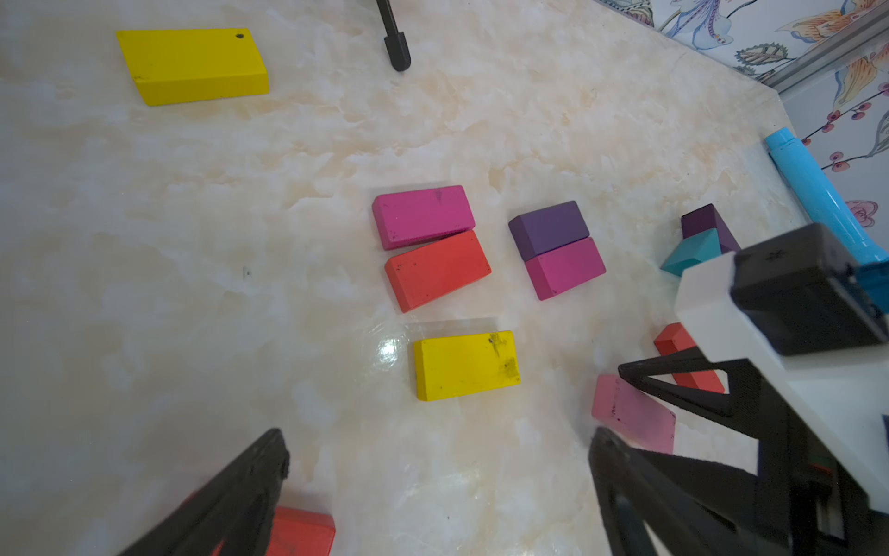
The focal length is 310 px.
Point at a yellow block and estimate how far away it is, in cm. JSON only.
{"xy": [465, 365], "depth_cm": 17.4}
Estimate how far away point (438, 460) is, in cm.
16.9
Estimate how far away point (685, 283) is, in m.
0.12
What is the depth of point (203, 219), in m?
0.16
